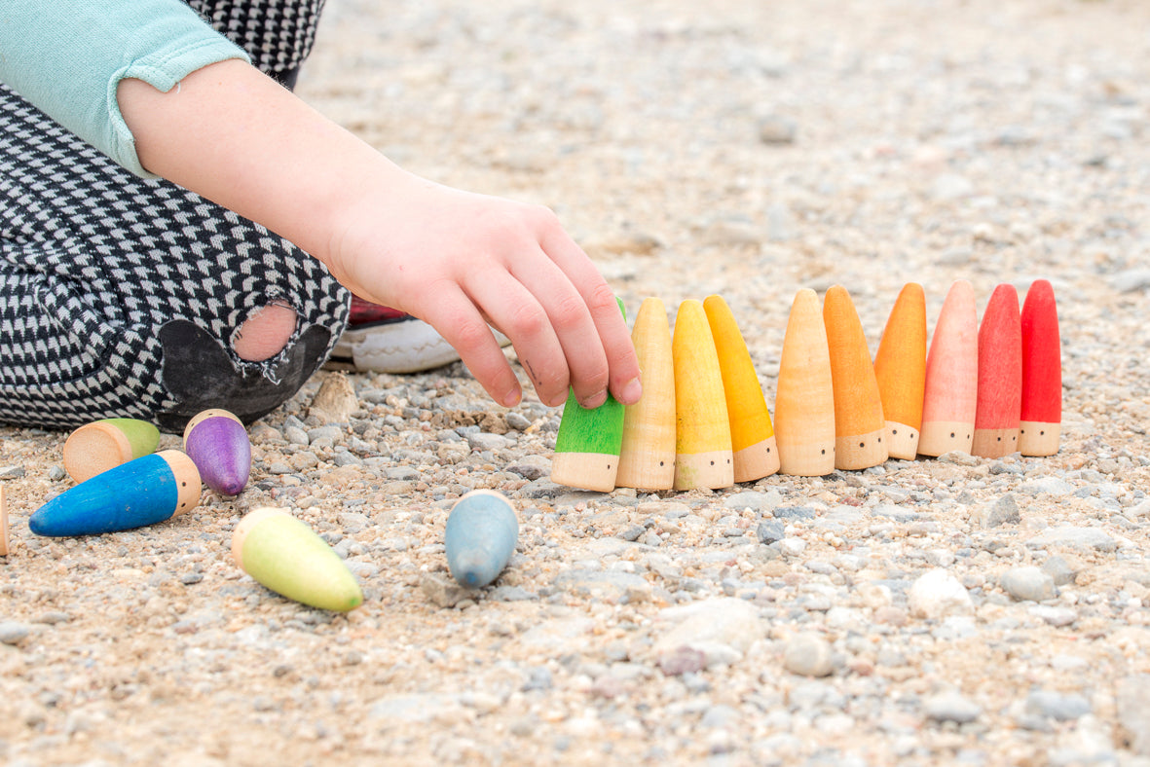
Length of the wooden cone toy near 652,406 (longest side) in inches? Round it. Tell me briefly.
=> The estimate for the length of the wooden cone toy near 652,406 is 3 in.
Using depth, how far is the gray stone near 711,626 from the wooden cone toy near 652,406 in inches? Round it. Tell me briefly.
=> From the gray stone near 711,626 to the wooden cone toy near 652,406 it is 5 in.
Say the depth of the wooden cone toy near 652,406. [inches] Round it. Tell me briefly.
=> The distance between the lens and the wooden cone toy near 652,406 is 23 in.
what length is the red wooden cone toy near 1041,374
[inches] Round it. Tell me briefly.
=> Lengthwise, the red wooden cone toy near 1041,374 comes in at around 3 in.
